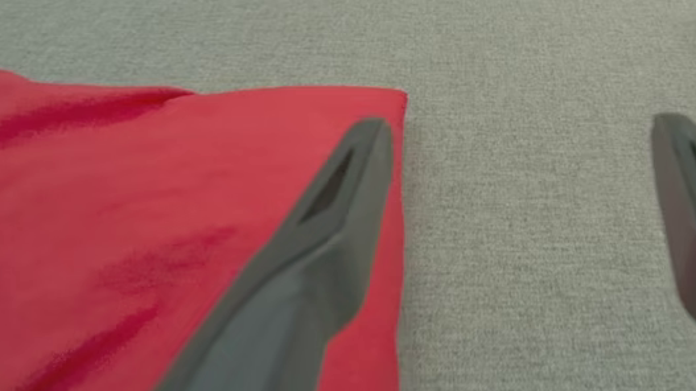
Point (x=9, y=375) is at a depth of 202 millimetres.
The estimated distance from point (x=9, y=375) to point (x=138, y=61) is 185 millimetres.
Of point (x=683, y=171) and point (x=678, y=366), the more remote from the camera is point (x=678, y=366).
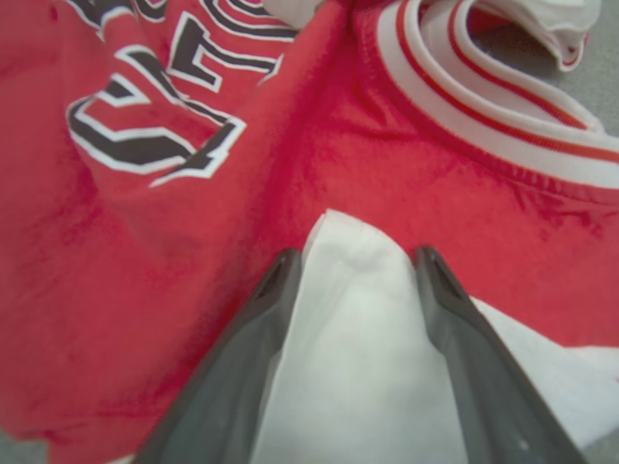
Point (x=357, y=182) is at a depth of 110 millimetres.
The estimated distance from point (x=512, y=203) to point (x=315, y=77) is 80 millimetres.
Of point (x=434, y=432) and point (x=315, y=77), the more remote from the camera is point (x=315, y=77).
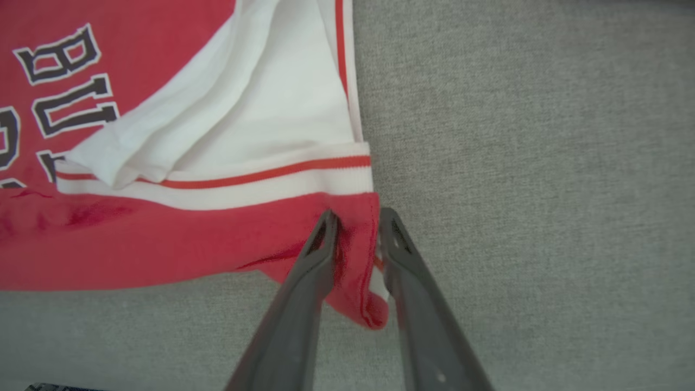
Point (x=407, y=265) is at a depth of 74 millimetres.
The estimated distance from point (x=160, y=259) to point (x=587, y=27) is 221 millimetres.
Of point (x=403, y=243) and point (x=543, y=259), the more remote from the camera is point (x=543, y=259).
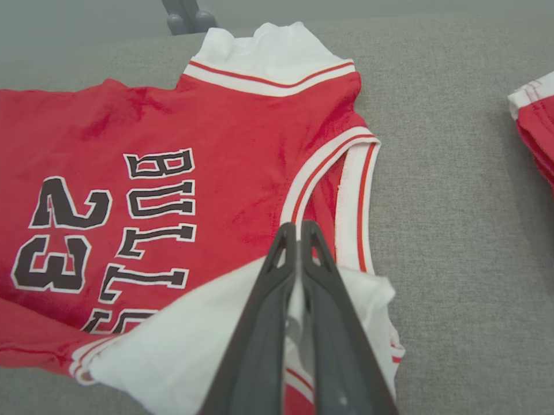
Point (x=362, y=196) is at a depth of 199 millimetres.
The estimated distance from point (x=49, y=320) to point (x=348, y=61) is 285 millimetres.
